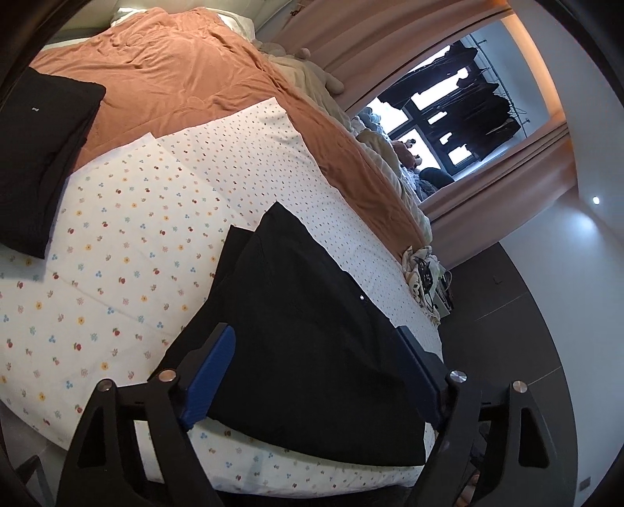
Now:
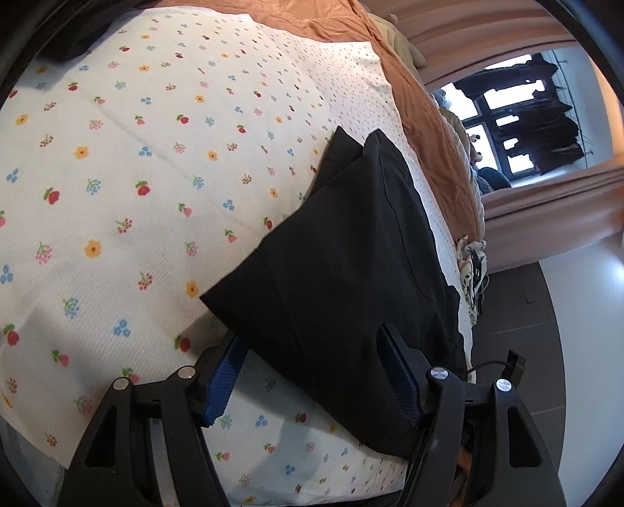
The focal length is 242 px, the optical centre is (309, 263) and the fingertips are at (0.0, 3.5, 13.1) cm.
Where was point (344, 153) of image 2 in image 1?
[235, 249]
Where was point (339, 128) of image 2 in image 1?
[231, 226]
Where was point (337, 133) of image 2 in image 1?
[230, 232]
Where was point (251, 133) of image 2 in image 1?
[163, 270]
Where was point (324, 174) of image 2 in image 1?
[218, 276]
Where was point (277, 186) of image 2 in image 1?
[186, 301]
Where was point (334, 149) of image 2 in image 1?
[227, 249]
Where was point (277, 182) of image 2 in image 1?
[186, 298]
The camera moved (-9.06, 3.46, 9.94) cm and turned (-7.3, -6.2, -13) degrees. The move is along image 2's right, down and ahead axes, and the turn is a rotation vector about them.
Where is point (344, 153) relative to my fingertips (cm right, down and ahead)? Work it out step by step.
In image 1: (235, 249)
Lens distortion: too large to triangulate
Depth by eye ~ 23.2 cm
Right of the camera ~ 3.7 cm
Down from the camera ~ -11.6 cm
From the fingertips = (right, down, depth) - fingertips = (3.7, -11.6, 23.2) - (0.0, 3.5, 13.1) = (3.7, -15.1, 10.1) cm
Is that point where the fingertips would close? no
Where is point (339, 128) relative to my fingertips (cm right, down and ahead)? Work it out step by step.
In image 1: (231, 226)
Lens distortion: too large to triangulate
Depth by eye ~ 25.3 cm
Right of the camera ~ 3.6 cm
Down from the camera ~ -16.1 cm
From the fingertips = (right, down, depth) - fingertips = (3.6, -16.1, 25.3) - (0.0, 3.5, 13.1) = (3.6, -19.6, 12.2) cm
Is that point where the fingertips would close? no
